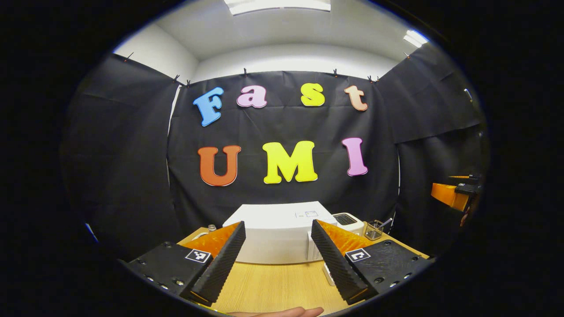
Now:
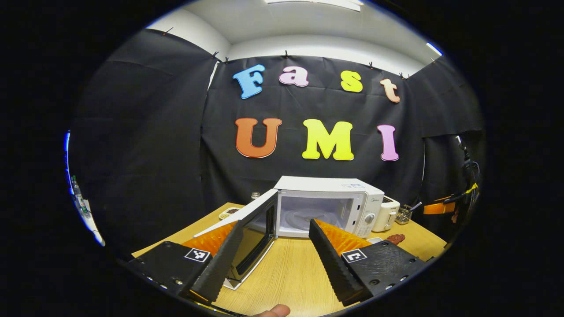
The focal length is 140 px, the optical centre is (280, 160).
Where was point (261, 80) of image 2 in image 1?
[219, 104]
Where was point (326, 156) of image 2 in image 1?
[288, 179]
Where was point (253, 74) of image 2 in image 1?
[212, 98]
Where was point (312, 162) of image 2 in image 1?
[274, 186]
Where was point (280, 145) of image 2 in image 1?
[241, 172]
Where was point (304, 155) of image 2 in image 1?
[265, 180]
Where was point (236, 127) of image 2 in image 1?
[199, 156]
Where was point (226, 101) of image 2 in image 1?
[189, 129]
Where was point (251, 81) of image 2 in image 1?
[210, 107]
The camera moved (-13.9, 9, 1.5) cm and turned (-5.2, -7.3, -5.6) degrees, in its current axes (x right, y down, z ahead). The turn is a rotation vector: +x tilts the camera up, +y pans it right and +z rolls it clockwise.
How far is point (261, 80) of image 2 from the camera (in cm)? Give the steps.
Match in image 1: (219, 104)
Lens distortion: too large to triangulate
Depth ≈ 90.2 cm
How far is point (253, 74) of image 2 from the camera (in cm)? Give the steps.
Match in image 1: (212, 98)
Lens distortion: too large to triangulate
Depth ≈ 90.3 cm
